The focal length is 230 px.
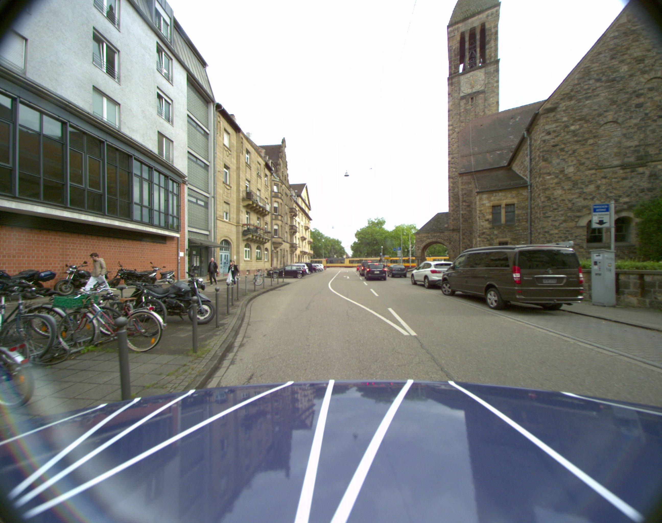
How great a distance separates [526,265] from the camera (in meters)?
6.32

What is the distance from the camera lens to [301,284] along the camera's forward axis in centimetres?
1927

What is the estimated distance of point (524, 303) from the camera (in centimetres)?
622

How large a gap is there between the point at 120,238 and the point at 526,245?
2508 cm

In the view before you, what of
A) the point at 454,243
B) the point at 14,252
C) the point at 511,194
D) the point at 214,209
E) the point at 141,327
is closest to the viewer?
the point at 141,327

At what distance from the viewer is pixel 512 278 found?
21.0 ft

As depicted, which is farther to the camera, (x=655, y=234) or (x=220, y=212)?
(x=220, y=212)

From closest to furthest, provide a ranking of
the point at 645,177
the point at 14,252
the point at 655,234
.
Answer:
the point at 14,252, the point at 655,234, the point at 645,177

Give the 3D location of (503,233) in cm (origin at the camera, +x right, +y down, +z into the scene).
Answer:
(1259, -223, 1715)

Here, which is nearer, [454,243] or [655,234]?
[655,234]

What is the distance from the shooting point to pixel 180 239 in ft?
53.3

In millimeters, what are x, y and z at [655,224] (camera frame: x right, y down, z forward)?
(15267, -1864, 10988)

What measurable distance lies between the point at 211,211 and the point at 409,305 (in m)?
18.4

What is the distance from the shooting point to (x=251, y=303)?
1029cm

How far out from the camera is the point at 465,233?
24.0 m

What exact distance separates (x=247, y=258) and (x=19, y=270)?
18.4m

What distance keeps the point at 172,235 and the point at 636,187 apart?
2675 cm

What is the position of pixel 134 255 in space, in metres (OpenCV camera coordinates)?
(-10.89, -0.49, 12.83)

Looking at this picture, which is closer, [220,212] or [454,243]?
[220,212]

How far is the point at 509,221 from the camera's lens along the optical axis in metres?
17.2

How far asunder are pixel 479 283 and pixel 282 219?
111ft

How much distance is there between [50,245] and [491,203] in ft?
81.4

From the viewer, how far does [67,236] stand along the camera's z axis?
9.71 metres
